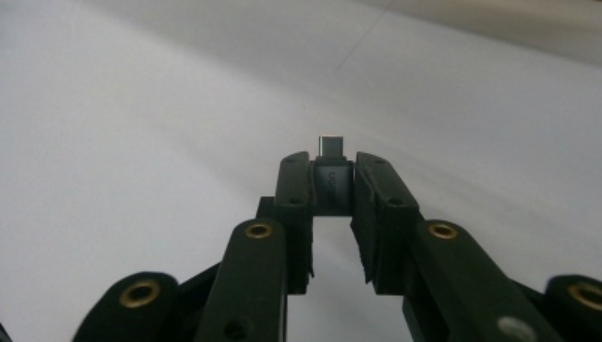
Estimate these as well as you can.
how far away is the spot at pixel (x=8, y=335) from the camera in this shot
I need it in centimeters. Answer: 15.9 centimeters
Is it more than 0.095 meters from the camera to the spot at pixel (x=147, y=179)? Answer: yes
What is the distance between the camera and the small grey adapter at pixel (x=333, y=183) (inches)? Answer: 3.9 inches
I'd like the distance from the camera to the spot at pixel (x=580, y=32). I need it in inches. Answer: 7.0 inches
